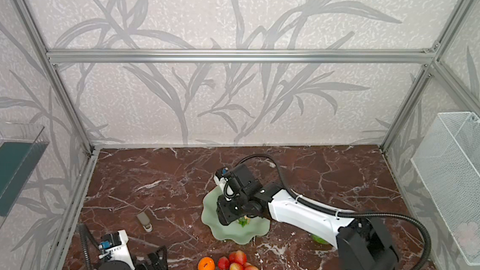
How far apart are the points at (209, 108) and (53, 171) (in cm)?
57.8
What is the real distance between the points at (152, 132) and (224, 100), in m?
0.321
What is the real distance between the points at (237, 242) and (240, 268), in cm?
9.3
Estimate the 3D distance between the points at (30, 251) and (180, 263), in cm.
43.9
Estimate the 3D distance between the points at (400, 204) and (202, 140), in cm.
76.0
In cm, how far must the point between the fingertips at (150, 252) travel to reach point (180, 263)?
19.1
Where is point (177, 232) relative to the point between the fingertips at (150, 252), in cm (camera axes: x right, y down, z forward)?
3.1, -0.5, 23.4
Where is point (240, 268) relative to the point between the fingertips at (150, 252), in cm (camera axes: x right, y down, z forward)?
22.4, 5.7, 6.4
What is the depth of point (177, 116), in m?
1.173
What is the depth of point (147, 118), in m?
1.175
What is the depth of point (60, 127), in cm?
108.4
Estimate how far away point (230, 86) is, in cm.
107.9
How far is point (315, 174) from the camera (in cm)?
115.7
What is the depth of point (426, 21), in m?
0.909
